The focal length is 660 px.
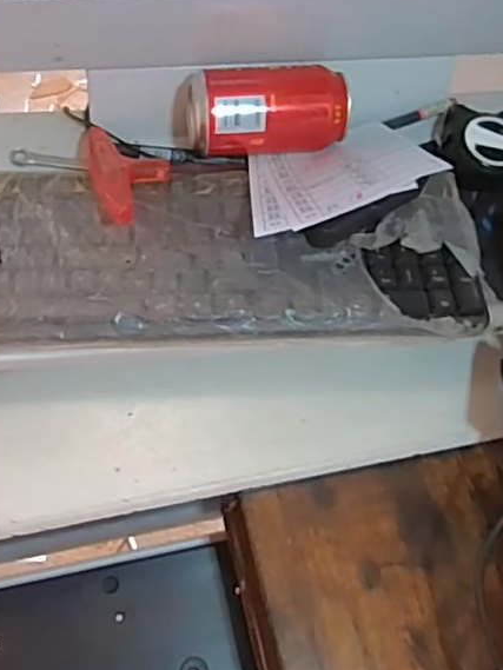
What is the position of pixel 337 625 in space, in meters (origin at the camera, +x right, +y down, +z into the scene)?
(0.052, 0.188, 0.476)

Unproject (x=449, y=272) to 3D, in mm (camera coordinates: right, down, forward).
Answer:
(137, -49, 493)

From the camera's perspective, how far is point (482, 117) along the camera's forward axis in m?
0.534

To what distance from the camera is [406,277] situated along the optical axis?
489mm

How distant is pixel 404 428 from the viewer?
0.525 m

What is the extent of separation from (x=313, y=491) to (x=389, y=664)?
0.115 metres

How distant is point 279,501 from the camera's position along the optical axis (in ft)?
1.645

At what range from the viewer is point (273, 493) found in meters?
0.502

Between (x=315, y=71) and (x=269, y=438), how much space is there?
27.5 centimetres

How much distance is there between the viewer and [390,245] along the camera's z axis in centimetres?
49.5

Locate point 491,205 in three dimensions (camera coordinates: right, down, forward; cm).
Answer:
(18.9, -11.0, 55.4)

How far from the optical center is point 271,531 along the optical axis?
0.491m

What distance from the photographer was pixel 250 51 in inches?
24.89

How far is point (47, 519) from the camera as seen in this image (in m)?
0.455
